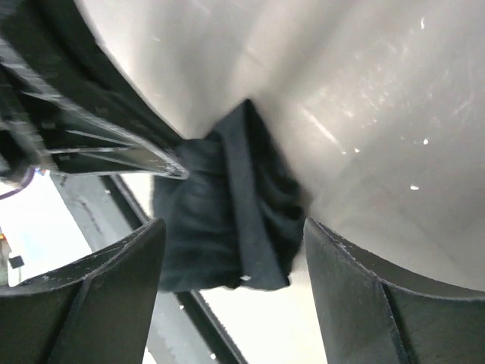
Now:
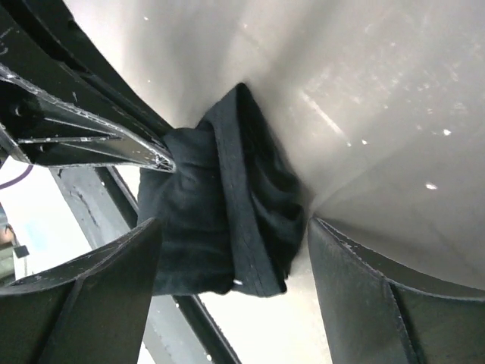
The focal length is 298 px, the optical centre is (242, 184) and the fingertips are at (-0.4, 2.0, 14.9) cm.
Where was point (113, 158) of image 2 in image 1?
[128, 166]
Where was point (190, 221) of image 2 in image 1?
[202, 223]
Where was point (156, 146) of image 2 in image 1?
[168, 156]
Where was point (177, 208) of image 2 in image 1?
[190, 212]
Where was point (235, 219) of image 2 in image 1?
[243, 220]
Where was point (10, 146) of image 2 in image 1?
[35, 157]
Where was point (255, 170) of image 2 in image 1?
[260, 176]
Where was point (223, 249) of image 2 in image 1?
[232, 248]
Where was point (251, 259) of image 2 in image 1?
[258, 256]
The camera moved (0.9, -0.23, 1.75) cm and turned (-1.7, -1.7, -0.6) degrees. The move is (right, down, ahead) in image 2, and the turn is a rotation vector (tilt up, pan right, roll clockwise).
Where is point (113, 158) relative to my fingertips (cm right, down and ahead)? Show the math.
In image 1: (128, 166)
Lens distortion: small
Corrected for the turn = (128, 166) rotated by (1.7, 1.7, 0.6) degrees = (138, 156)
Disparity in x = 138 - 113 = 25 px
Pixels from centre = 138 - 242 = -104 px
Depth = (focal length × move right - pixels from centre × move ahead) / disparity = (298 × 0.9 - (-104) × 1.75) / 25 = (268.2 - (-182)) / 25 = 450.2 / 25 = 18.0 cm
Right of the camera = (x - centre x) × depth / focal length = (113 - 242) × 18.0 / 298 = -7.8 cm
Down from the camera = (y - centre y) × depth / focal length = (158 - 184) × 18.0 / 298 = -1.6 cm
Offset = (right, down, depth) - fingertips = (-7.8, -1.6, 18.0) - (-0.4, 2.0, 14.9) = (-7.4, -3.6, 3.1) cm
If I closed now, would that point be between the fingertips? no
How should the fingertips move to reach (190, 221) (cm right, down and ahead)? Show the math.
In image 1: (202, 223)
Lens distortion: small
Corrected for the turn = (202, 223) rotated by (1.7, 1.7, 0.6) degrees = (211, 214)
Disparity in x = 211 - 190 = 21 px
Pixels from centre = 211 - 242 = -31 px
Depth = (focal length × move right - pixels from centre × move ahead) / disparity = (298 × 0.9 - (-31) × 1.75) / 21 = (268.2 - (-54.25)) / 21 = 322.45 / 21 = 15.4 cm
Right of the camera = (x - centre x) × depth / focal length = (190 - 242) × 15.4 / 298 = -2.7 cm
Down from the camera = (y - centre y) × depth / focal length = (221 - 184) × 15.4 / 298 = 1.9 cm
Offset = (right, down, depth) - fingertips = (-2.7, 1.9, 15.4) - (-0.4, 2.0, 14.9) = (-2.3, -0.1, 0.5) cm
If I closed now, would that point be between the fingertips? maybe
